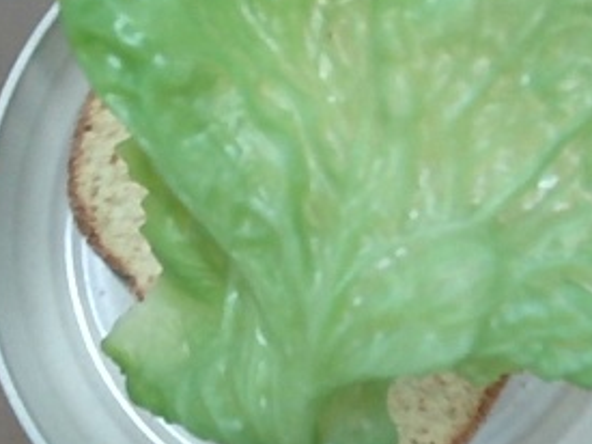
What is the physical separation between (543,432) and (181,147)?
0.475 feet

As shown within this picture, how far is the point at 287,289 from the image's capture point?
0.126m

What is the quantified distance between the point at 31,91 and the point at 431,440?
146mm

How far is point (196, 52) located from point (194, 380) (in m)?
0.052

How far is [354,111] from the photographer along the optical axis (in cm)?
12.8

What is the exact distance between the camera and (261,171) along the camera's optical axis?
0.127 m

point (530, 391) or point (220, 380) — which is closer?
point (220, 380)

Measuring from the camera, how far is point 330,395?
133 mm

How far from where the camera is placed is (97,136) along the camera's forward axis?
0.774 feet

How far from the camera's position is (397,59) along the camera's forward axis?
12.8 cm

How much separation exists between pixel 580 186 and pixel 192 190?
60mm

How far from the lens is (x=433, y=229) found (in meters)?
0.124

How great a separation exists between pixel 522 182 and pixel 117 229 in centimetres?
13.6

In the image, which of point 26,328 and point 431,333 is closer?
point 431,333

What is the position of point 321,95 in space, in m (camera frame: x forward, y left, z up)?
(0.129, -0.004, 0.020)

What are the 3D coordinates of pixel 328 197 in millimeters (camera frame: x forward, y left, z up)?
(126, -5, 4)

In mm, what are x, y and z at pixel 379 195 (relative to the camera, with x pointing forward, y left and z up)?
(125, -13, 4)

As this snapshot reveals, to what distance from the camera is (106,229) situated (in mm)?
233

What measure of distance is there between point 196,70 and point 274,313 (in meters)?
0.040

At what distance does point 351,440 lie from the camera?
14.5cm

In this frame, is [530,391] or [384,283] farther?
[530,391]
